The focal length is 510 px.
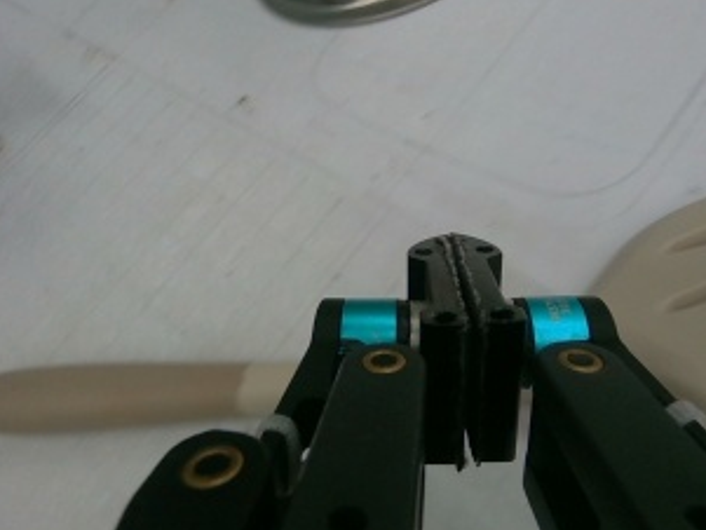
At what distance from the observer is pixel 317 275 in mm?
175

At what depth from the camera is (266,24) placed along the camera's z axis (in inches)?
9.94

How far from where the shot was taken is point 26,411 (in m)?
0.19

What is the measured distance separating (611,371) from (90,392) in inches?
6.80

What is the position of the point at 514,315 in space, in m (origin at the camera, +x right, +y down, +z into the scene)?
(0.024, 0.007, 0.074)

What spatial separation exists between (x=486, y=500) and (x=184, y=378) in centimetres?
10.1

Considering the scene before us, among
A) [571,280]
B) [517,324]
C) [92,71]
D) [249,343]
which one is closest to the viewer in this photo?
[517,324]

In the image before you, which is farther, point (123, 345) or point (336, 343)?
point (123, 345)

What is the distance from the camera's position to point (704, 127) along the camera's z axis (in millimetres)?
146

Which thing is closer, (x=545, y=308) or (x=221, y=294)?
(x=545, y=308)

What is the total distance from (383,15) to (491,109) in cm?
7.8

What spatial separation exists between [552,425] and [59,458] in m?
0.18

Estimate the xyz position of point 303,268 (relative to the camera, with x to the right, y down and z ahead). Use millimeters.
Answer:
(-17, 1, 179)

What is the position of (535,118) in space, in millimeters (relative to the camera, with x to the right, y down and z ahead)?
(63, -51, 171)

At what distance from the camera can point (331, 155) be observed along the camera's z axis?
0.20m

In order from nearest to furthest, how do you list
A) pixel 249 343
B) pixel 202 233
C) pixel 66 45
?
pixel 249 343 < pixel 202 233 < pixel 66 45

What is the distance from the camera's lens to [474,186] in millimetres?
168

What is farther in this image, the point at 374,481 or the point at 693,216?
the point at 693,216

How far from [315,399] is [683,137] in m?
0.14

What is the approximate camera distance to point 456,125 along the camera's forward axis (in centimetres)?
18.2

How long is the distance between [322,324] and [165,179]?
6.60 inches

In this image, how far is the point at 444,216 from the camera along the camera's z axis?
0.17 meters

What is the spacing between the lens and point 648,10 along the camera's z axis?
0.17 metres
